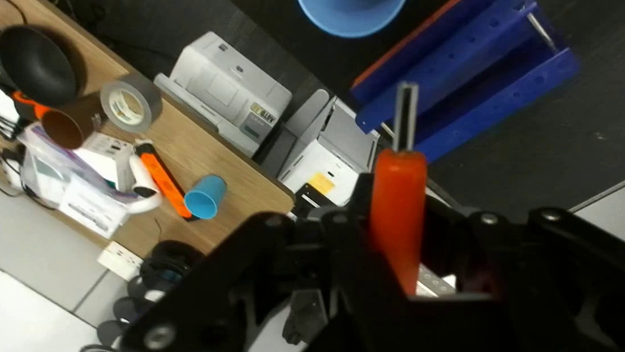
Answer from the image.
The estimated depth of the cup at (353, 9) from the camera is 36.7 cm.
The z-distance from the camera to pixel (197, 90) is 158.7 cm.
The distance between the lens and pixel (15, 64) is 93.1 cm.
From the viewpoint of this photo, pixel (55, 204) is 122.6 cm away.
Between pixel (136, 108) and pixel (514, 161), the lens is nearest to pixel (514, 161).
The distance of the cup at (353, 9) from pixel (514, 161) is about 30.1 cm.
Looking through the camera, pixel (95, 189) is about 104.5 cm away.
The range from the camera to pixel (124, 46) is 184.9 cm.
